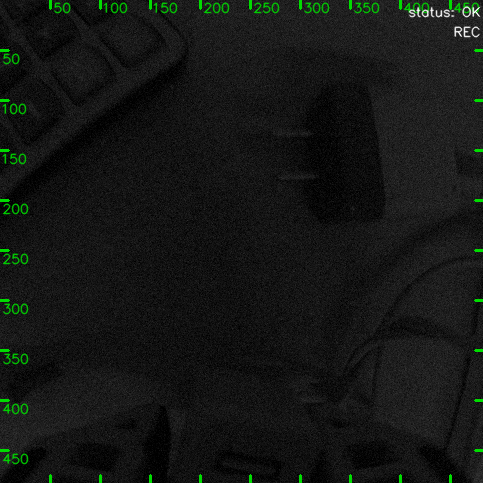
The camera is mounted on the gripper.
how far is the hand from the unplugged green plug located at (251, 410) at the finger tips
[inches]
1.2 inches
